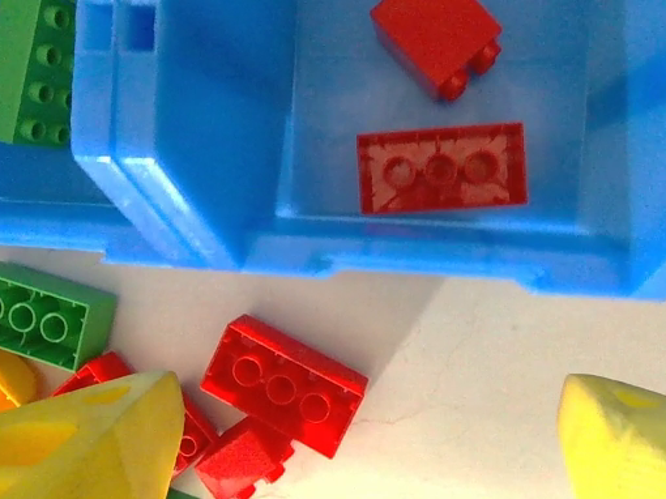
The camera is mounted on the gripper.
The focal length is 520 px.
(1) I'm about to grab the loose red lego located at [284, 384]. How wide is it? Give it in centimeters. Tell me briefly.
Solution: I'd put it at 3.5 centimeters.
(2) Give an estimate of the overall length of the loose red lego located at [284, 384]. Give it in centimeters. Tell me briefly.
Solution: Approximately 6.2 centimeters.
